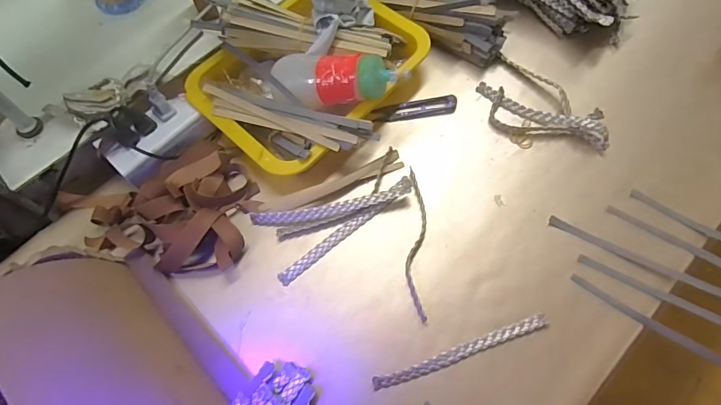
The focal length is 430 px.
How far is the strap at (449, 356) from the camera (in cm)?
40.3
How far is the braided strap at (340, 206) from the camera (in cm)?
46.4
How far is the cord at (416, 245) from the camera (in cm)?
44.1
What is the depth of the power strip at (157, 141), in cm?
49.3
